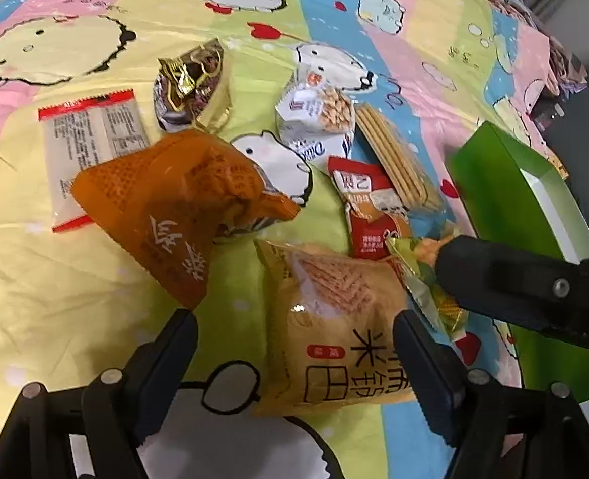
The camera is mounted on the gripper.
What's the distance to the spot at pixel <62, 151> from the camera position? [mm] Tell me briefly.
Measured from the camera, the spot at pixel <62, 151> is 132 mm away.
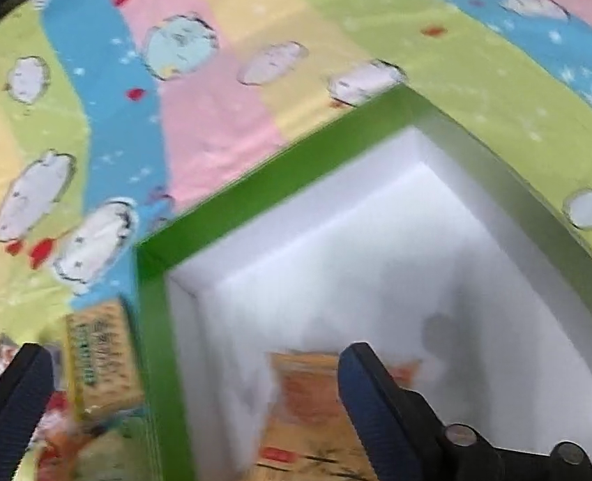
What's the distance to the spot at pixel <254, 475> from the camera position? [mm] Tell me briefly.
Measured from the camera, the spot at pixel <254, 475> is 176 mm away.
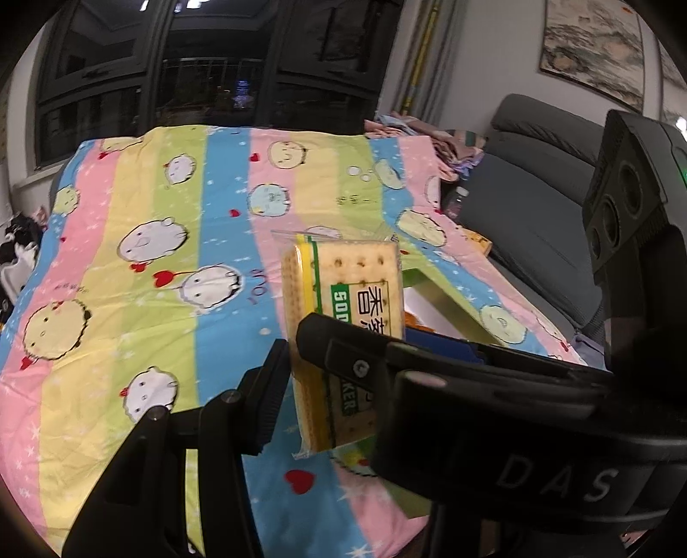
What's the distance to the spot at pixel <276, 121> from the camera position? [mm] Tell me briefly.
Measured from the camera, the spot at pixel <276, 121> is 1123 mm away.
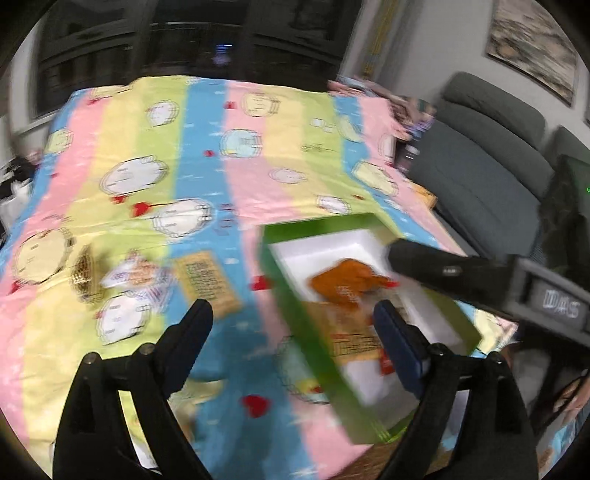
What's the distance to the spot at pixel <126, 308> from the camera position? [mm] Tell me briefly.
Measured from the camera, the spot at pixel <126, 308> is 210 mm away.
